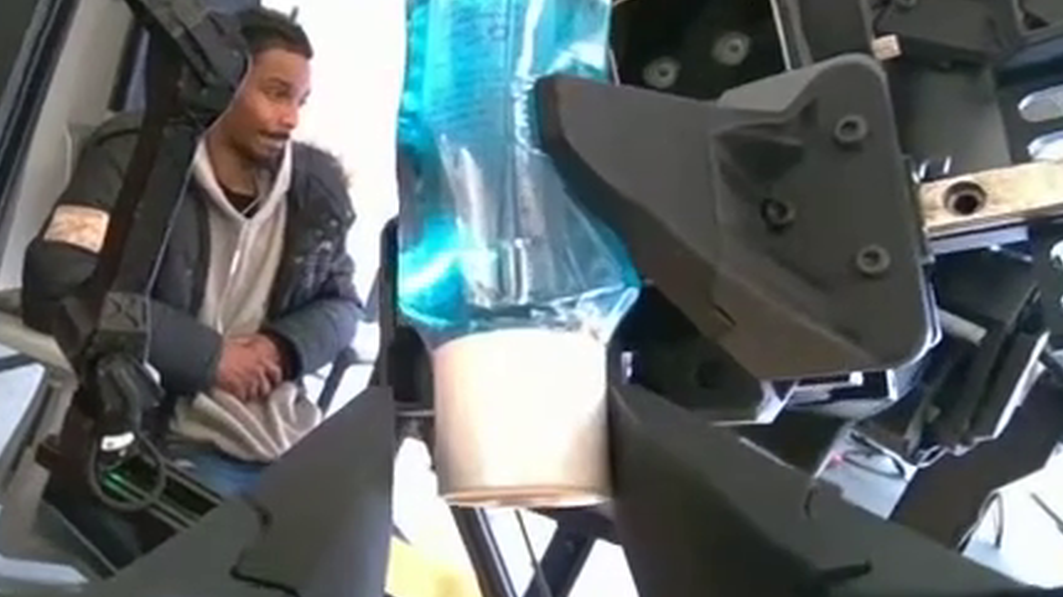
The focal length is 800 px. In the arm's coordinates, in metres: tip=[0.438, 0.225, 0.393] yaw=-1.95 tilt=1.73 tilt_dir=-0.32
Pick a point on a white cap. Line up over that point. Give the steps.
White cap: at (521, 377)
Going straight down, the gripper lands at: (512, 412)
Offset right in the picture ≈ -0.002 m
Offset up in the picture ≈ -0.013 m, ignoring height (the point only appears above the landing spot because of the viewpoint)
Picture right, in the arm's axes = (cos(yaw), sin(yaw)) = (cos(-1.95), sin(-1.95)) = (-0.370, -0.929)
Picture up, in the arm's axes = (-sin(yaw), cos(yaw)) = (0.929, -0.370)
Move = offset right × picture right + offset up × picture up = -0.002 × (-0.370, -0.929) + (-0.013) × (0.929, -0.370) = (-0.011, 0.007) m
Goal = tip + move = (0.438, 0.225) + (-0.011, 0.007) = (0.427, 0.232) m
Distance to move = √((-0.011)² + 0.007²) = 0.013 m
Lined up already (within 0.02 m)? 0.013 < 0.02, so yes
